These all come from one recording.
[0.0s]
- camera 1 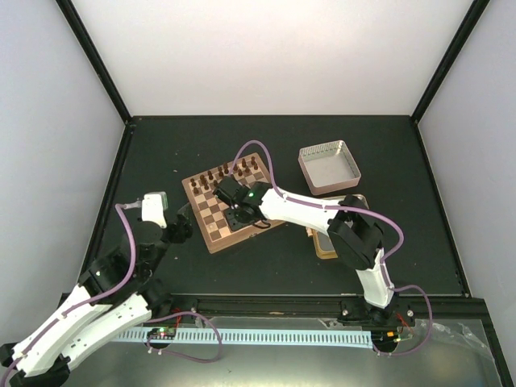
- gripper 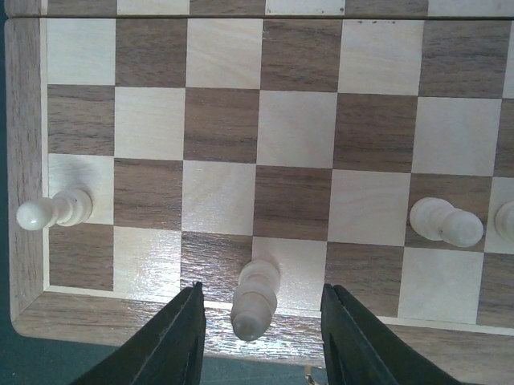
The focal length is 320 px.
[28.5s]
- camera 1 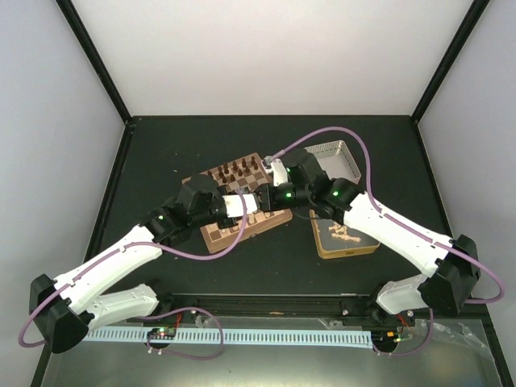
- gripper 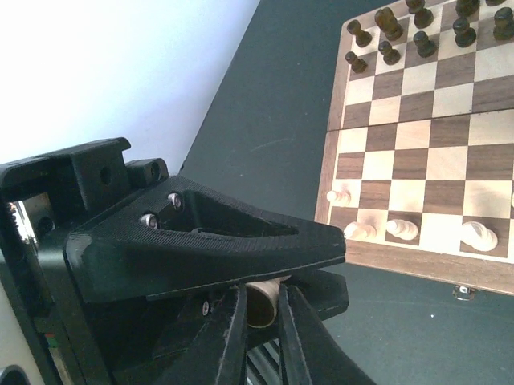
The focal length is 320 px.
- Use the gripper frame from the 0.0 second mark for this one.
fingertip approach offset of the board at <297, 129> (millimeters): 53
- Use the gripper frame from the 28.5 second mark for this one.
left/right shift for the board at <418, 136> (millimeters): right: 147
